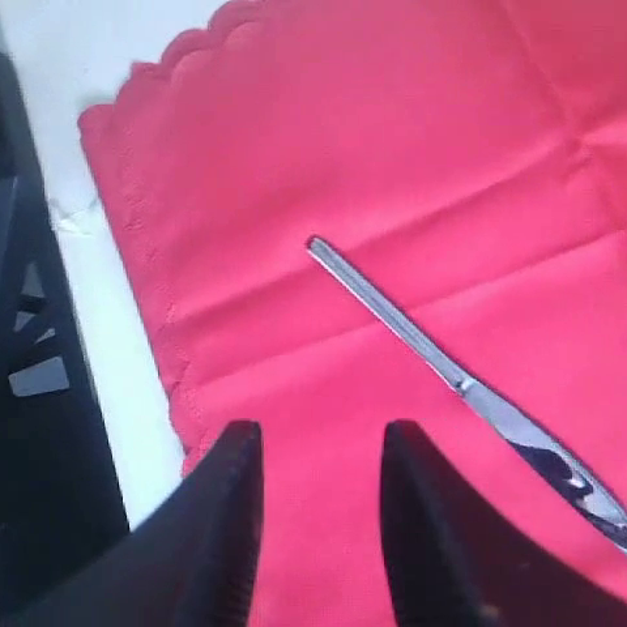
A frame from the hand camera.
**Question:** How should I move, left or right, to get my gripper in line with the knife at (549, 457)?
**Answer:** right

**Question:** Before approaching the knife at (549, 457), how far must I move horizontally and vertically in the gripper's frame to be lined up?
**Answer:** right: 10.4 centimeters and down: 10.0 centimeters

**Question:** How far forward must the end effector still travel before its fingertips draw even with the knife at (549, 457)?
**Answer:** 14.5 centimeters

